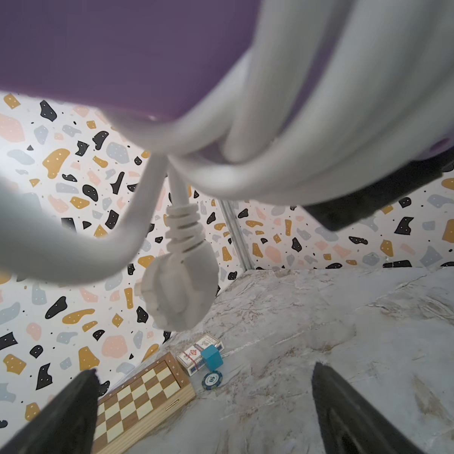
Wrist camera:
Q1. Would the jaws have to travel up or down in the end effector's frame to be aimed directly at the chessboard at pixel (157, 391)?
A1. down

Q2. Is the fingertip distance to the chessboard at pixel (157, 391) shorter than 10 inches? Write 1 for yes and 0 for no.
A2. 0

